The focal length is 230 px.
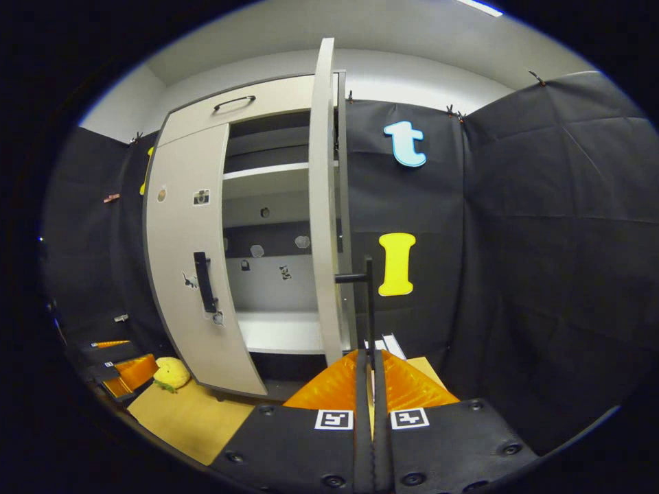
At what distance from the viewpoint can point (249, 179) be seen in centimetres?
49.7

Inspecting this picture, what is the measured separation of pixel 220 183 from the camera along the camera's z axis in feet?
1.394

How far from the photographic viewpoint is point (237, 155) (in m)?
0.687

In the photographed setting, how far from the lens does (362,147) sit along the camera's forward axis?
0.693 metres

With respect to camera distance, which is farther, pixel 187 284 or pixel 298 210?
pixel 298 210

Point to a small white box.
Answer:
[392,343]

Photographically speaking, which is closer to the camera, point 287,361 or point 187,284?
point 187,284

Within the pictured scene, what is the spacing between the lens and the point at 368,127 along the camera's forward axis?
687 millimetres

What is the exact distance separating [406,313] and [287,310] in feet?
1.416

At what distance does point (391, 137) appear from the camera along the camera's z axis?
2.247ft

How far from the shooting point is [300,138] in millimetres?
623

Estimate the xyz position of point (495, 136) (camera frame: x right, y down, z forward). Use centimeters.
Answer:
(59.0, -48.2, 53.9)

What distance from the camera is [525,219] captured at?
0.488m

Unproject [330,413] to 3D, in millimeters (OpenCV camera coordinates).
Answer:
(-3, 74, 63)

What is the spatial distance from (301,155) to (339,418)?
0.763 m

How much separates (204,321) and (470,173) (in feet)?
3.459

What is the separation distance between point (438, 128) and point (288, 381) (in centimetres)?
115.7

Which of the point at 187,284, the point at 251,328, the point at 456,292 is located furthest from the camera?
the point at 456,292
